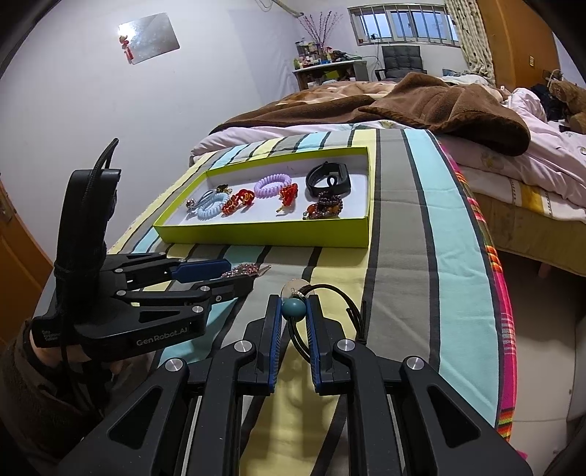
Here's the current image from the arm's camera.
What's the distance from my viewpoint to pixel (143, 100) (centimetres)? 98.2 cm.
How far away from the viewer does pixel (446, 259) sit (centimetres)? 15.3 cm.
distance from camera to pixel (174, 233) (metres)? 0.266 m.
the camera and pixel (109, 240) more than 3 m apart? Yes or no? No.
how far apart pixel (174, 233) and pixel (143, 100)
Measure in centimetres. 140.9 cm.
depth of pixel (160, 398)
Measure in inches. 1.9 in.
